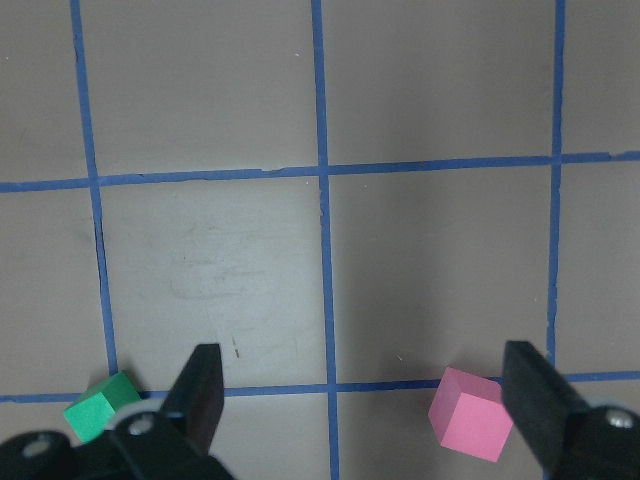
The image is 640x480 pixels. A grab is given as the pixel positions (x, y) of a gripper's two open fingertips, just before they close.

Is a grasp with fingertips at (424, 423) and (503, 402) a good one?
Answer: Yes

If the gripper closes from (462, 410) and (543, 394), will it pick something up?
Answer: No

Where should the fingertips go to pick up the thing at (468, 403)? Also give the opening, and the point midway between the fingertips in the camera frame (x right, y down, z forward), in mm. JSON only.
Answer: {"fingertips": [[429, 431], [503, 393]], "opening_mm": 86, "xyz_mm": [143, 180, 483]}

